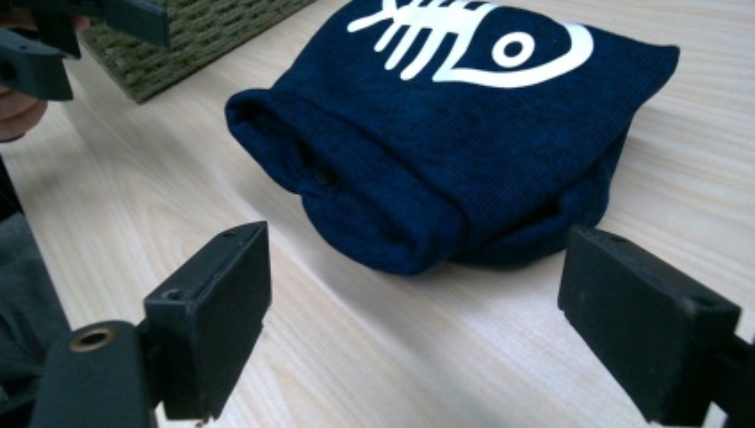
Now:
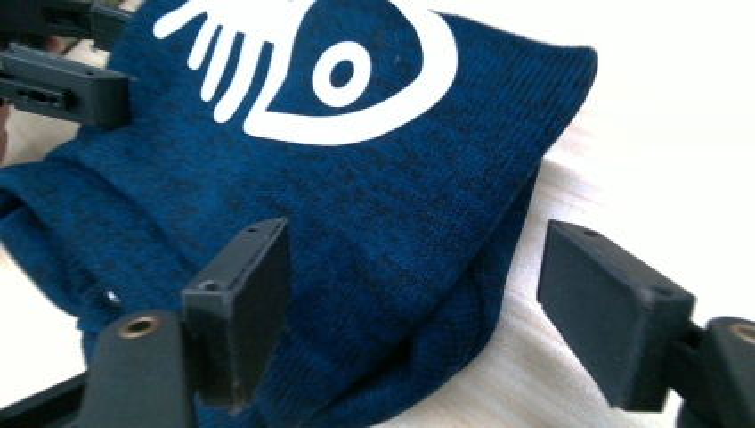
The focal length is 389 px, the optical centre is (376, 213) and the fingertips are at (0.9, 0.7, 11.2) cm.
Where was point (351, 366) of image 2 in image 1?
[525, 202]
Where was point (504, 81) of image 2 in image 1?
[625, 56]
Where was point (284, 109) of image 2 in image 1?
[469, 67]
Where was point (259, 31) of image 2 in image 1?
[443, 27]
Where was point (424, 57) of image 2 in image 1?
[572, 41]
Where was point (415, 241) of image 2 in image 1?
[570, 133]
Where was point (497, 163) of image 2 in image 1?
[623, 94]
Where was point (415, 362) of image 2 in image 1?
[565, 210]
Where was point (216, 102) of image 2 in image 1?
[400, 69]
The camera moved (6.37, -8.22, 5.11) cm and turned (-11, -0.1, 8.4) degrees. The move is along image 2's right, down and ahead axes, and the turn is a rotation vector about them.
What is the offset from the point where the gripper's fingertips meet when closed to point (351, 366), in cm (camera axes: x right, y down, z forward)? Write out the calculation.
Same point in image 1: (525, 202)
Lens distortion: small
Corrected for the turn = (525, 202) rotated by (11, 0.1, -8.4) degrees = (521, 103)
Disparity in y = 103 - 366 = -263 px
Pixels from centre = 103 - 213 = -110 px
Depth = (focal length · move down - pixels from centre · move ahead) / disparity = (389 · (-8.22) - (-110) · 5.11) / (-263) = (-3197.58 - (-562.1)) / (-263) = -2635.48 / (-263) = 10.0 cm
Right of the camera = (x - centre x) · depth / focal length = (351 - 376) · 10.0 / 389 = -0.6 cm
Down from the camera = (y - centre y) · depth / focal length = (366 - 213) · 10.0 / 389 = 3.9 cm
Offset = (right, down, depth) - fingertips = (-0.6, 3.9, 10.0) - (0.9, 0.7, 11.2) = (-1.5, 3.2, -1.2) cm
Would closing now pinch that exact spot? no
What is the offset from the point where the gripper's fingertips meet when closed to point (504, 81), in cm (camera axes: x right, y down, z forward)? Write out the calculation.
Same point in image 1: (625, 56)
Lens distortion: small
Corrected for the turn = (625, 56) rotated by (11, 0.1, -8.4) degrees = (620, -80)
Disparity in y = -80 - 81 = -161 px
Pixels from centre = -80 - 213 = -293 px
Depth = (focal length · move down - pixels from centre · move ahead) / disparity = (389 · (-8.22) - (-293) · 5.11) / (-161) = (-3197.58 - (-1497.23)) / (-161) = -1700.35 / (-161) = 10.6 cm
Right of the camera = (x - centre x) · depth / focal length = (504 - 376) · 10.6 / 389 = 3.5 cm
Down from the camera = (y - centre y) · depth / focal length = (81 - 213) · 10.6 / 389 = -3.6 cm
Offset = (right, down, depth) - fingertips = (3.5, -3.6, 10.6) - (0.9, 0.7, 11.2) = (2.6, -4.3, -0.6) cm
Would closing now pinch that exact spot? no
